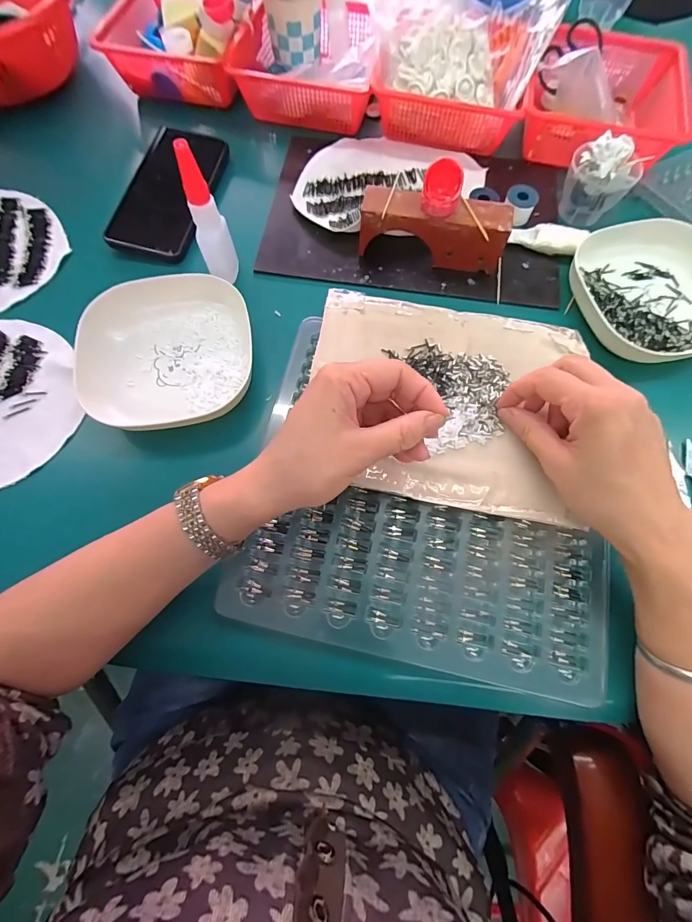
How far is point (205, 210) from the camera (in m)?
0.305
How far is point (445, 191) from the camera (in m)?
0.308
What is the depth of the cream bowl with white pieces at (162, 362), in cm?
32.6
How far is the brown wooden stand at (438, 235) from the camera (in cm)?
35.8
